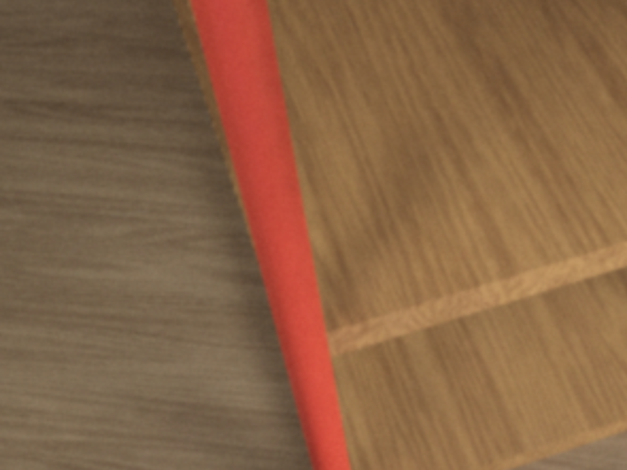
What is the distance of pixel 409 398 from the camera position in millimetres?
497

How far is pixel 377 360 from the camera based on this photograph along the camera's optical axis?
1.686ft

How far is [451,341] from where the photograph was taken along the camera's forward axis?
516mm

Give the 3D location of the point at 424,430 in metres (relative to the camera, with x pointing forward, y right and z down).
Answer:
(0.485, 0.058, 0.102)

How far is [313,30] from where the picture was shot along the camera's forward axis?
42.7 centimetres

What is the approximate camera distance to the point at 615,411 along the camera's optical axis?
480 mm

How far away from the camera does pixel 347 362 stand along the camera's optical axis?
0.515m

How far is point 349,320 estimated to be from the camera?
0.334 meters

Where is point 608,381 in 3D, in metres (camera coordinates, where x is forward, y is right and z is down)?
(0.491, 0.158, 0.078)

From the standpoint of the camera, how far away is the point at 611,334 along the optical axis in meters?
0.508

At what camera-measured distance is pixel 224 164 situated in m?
0.635
